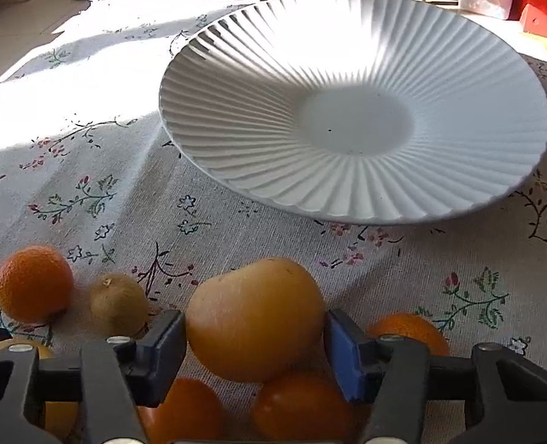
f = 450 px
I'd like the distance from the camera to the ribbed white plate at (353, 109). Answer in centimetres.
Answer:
Maybe 26 centimetres.
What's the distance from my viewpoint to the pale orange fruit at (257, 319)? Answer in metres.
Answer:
0.14 metres or so.
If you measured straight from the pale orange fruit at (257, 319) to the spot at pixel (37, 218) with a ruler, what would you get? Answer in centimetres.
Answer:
The distance is about 15 centimetres.
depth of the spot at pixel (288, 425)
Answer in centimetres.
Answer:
Depth: 13 centimetres.
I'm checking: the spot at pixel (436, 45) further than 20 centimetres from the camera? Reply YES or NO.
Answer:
YES
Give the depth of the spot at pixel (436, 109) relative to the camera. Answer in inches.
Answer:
9 inches.
